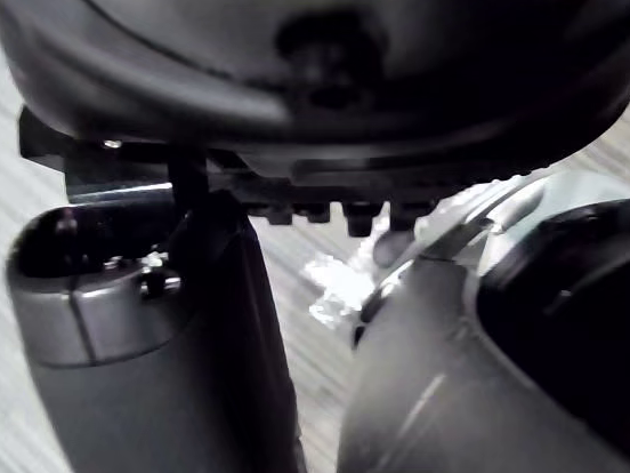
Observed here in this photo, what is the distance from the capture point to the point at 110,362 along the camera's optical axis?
0.04 metres

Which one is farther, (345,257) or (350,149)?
(345,257)

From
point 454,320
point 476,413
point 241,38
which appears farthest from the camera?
point 454,320

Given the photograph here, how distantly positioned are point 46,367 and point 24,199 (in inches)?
35.17

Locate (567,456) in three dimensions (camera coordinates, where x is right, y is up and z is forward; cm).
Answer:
(5.7, -5.0, 7.7)

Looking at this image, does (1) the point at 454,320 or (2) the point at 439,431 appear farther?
(1) the point at 454,320

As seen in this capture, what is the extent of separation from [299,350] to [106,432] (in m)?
0.61

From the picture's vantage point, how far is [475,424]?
9.6cm

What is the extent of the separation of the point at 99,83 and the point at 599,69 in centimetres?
6.5

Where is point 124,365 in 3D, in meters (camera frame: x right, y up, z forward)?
(-0.025, -0.017, 0.045)

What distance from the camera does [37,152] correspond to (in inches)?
2.16

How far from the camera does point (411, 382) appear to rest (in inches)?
4.84

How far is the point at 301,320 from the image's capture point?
0.62 metres

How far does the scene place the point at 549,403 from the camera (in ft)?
0.30

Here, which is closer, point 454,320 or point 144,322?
point 144,322

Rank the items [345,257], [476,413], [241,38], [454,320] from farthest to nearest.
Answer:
[345,257], [454,320], [476,413], [241,38]

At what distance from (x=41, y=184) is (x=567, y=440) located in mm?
906

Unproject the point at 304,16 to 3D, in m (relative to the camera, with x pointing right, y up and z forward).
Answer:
(-0.001, 0.024, 0.040)

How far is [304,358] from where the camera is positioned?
62.8 cm

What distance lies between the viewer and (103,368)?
4.5 centimetres

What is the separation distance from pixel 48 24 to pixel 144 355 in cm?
4.1

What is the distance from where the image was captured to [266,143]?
5.0 centimetres

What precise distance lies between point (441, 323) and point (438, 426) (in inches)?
1.92
